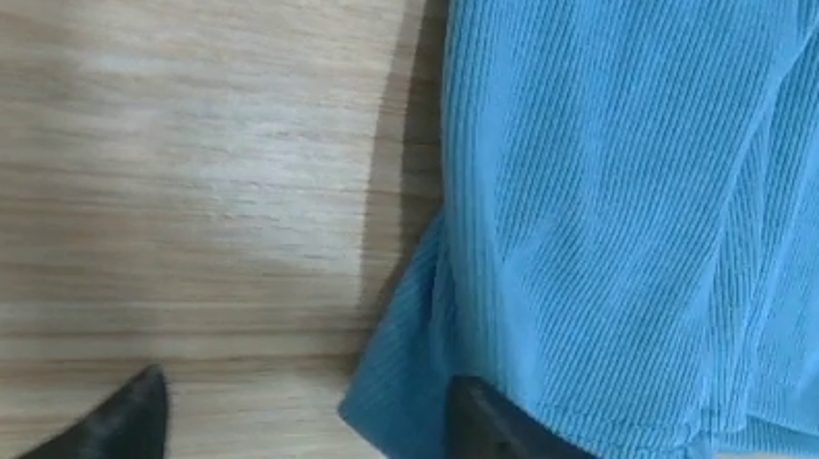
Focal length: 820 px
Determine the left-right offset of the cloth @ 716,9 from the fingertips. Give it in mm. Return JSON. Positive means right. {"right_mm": 83}
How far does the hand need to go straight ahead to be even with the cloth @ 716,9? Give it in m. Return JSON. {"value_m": 0.069}
